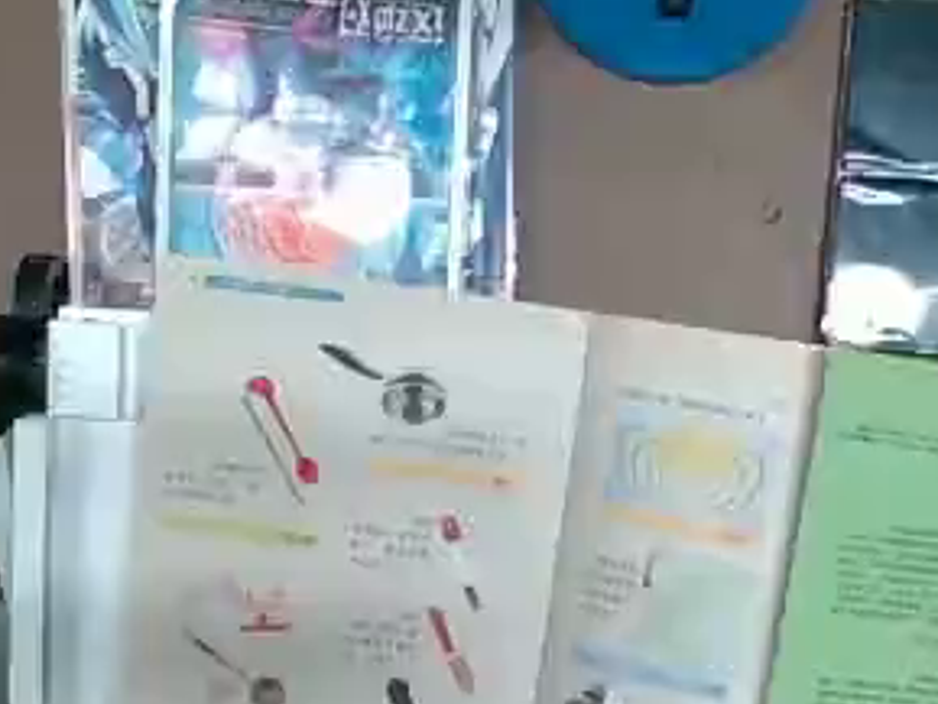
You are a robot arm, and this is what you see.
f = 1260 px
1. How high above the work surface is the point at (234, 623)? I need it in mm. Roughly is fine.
130 mm
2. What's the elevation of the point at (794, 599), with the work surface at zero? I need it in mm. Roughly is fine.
163 mm
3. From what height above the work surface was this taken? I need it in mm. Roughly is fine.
612 mm
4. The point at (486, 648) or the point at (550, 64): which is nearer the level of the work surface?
The point at (550, 64)
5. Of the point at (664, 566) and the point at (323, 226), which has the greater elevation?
The point at (664, 566)
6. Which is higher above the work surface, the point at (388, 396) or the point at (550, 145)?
The point at (388, 396)
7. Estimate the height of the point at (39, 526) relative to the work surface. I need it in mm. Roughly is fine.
127 mm
